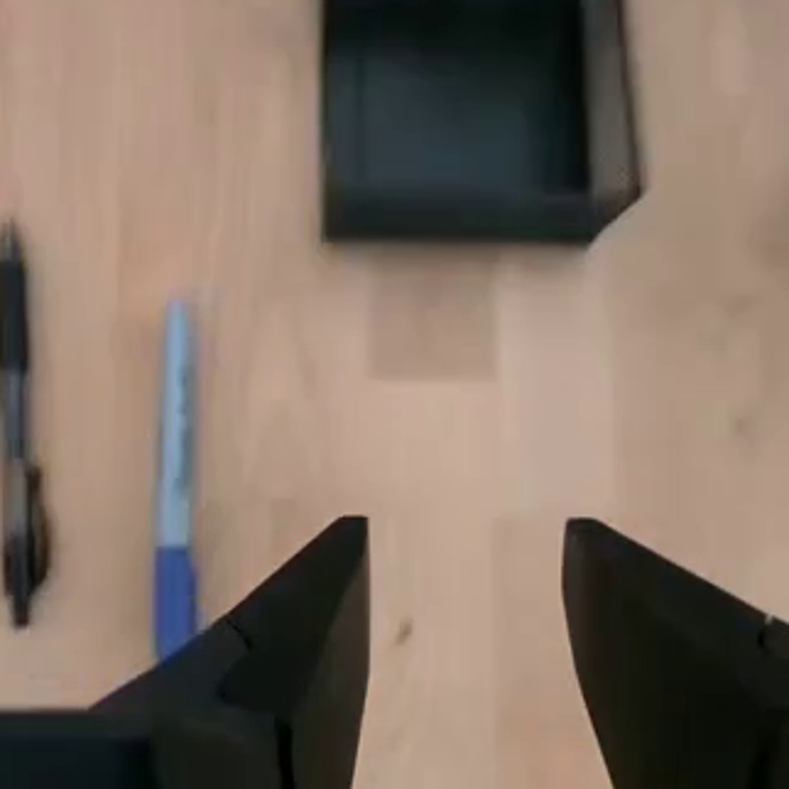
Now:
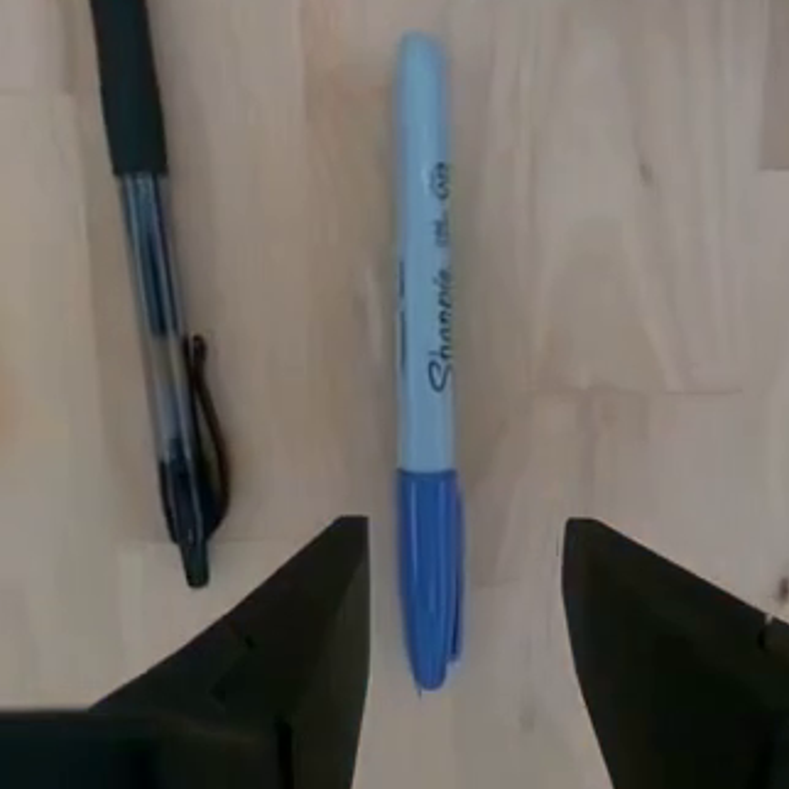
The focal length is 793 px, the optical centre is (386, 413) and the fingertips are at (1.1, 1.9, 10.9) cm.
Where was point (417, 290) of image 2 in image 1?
[170, 439]
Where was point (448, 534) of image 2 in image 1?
[184, 588]
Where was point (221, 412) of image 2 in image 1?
[48, 514]
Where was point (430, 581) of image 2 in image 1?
[172, 620]
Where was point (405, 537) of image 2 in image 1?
[157, 590]
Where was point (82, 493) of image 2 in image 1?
out of view
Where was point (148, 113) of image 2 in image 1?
[19, 333]
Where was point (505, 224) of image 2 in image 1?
[228, 405]
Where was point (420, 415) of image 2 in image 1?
[170, 513]
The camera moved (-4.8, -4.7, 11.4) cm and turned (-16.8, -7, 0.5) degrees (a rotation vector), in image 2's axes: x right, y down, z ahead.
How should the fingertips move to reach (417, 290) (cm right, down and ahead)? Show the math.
Same point in image 1: (170, 439)
Lens distortion: small
Without the rotation = (170, 439) rotated by (16.8, 7, -0.5) degrees = (266, 205)
Disparity in x = 266 - 417 = -151 px
Pixels from centre = 266 - 386 = -120 px
Depth = (focal length * move right - pixels from centre * move ahead) / disparity = (793 * (-4.8) - (-120) * 11.4) / (-151) = (-3806.4 - (-1368)) / (-151) = -2438.4 / (-151) = 16.1 cm
Right of the camera = (x - centre x) * depth / focal length = (417 - 386) * 16.1 / 793 = 0.6 cm
Down from the camera = (y - centre y) * depth / focal length = (290 - 413) * 16.1 / 793 = -2.5 cm
Offset = (right, down, depth) - fingertips = (0.6, -2.5, 16.1) - (1.1, 1.9, 10.9) = (-0.5, -4.4, 5.2) cm
Is that point where the fingertips would close? no
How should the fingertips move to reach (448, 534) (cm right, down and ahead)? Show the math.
Same point in image 1: (184, 588)
Lens distortion: small
Without the rotation = (184, 588) rotated by (16.8, 7, -0.5) degrees = (289, 352)
Disparity in y = 352 - 534 = -182 px
Pixels from centre = 352 - 413 = -61 px
Depth = (focal length * move down - pixels from centre * move ahead) / disparity = (793 * (-4.7) - (-61) * 11.4) / (-182) = (-3727.1 - (-695.4)) / (-182) = -3031.7 / (-182) = 16.7 cm
Right of the camera = (x - centre x) * depth / focal length = (448 - 386) * 16.7 / 793 = 1.3 cm
Down from the camera = (y - centre y) * depth / focal length = (534 - 413) * 16.7 / 793 = 2.5 cm
Offset = (right, down, depth) - fingertips = (1.3, 2.5, 16.7) - (1.1, 1.9, 10.9) = (0.2, 0.6, 5.8) cm
Is that point where the fingertips would close? no
